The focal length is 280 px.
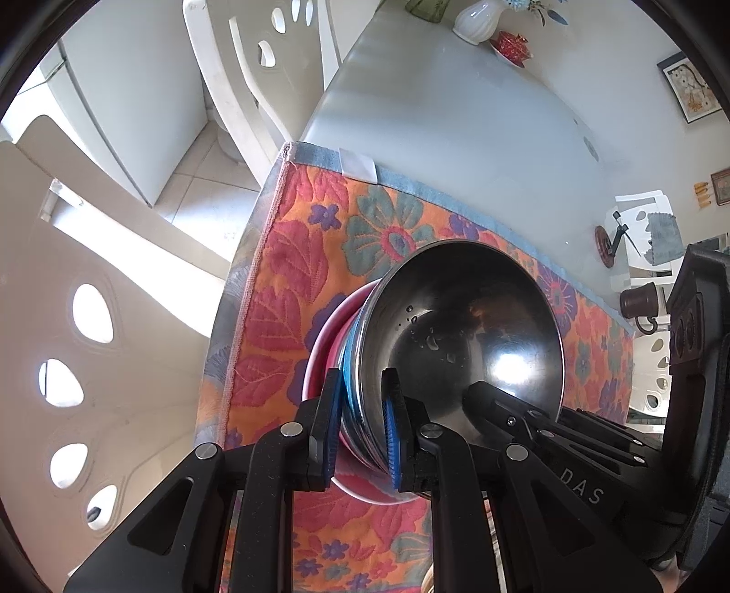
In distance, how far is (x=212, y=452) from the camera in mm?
63

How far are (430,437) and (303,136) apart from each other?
11.20 inches

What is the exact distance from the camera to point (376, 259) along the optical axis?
232mm

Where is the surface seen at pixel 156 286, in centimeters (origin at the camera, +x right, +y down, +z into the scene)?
(-19.1, -1.7, 21.0)

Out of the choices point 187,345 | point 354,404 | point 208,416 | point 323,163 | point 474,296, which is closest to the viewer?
point 354,404

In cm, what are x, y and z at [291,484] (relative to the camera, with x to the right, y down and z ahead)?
(-1.8, 4.7, 6.1)

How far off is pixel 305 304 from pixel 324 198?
9.3 centimetres

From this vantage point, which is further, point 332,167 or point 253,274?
point 332,167

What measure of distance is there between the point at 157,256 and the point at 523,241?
406 mm

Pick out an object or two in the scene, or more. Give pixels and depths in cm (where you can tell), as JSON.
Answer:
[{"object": "white vase", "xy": [474, 20]}, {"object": "grey table", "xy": [434, 127], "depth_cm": 29.7}, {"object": "red dish", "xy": [510, 46]}, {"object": "brown stand", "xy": [607, 237]}, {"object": "dark mug", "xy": [639, 303]}, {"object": "pink-rimmed bowl", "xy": [319, 346]}]

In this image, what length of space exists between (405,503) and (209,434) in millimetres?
182

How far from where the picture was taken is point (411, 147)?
0.913ft

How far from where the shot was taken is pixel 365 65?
0.29 metres

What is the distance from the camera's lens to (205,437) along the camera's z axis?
6.99 inches

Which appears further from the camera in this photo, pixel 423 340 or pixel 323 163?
pixel 323 163

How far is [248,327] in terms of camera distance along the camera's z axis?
0.19 meters

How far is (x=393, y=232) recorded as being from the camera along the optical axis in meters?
0.24

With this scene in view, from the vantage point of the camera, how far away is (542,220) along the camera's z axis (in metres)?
0.34
